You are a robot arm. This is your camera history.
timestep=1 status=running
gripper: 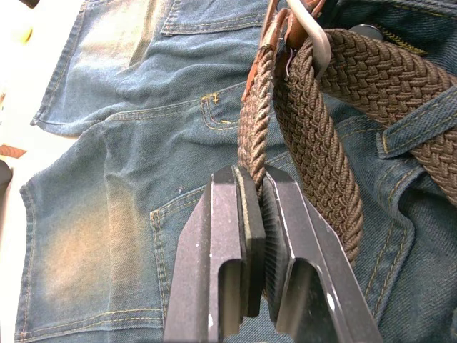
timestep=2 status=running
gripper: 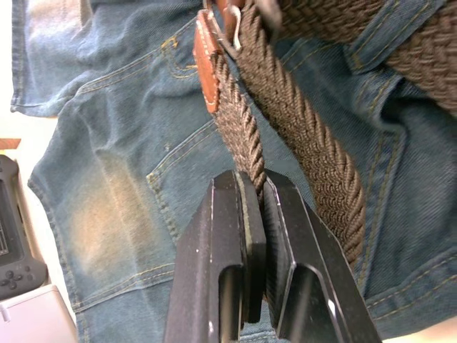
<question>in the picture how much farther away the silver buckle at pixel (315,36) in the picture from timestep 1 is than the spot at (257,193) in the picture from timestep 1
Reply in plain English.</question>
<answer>It's 0.024 meters deeper.</answer>
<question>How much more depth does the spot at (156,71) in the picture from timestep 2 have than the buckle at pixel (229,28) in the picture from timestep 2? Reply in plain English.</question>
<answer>0.126 meters farther.</answer>
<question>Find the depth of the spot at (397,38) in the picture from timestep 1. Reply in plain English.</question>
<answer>Somewhere near 0.155 meters.</answer>
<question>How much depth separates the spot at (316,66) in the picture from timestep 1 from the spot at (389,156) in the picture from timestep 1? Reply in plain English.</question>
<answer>It's 0.029 meters farther away.</answer>
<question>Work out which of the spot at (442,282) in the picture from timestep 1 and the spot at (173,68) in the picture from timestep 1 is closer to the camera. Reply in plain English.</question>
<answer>Looks like the spot at (442,282) in the picture from timestep 1.</answer>
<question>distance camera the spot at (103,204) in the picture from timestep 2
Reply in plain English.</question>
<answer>It's roughly 0.305 meters from the lens.</answer>
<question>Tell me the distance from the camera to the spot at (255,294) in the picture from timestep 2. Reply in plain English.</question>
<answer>Somewhere near 0.066 meters.</answer>
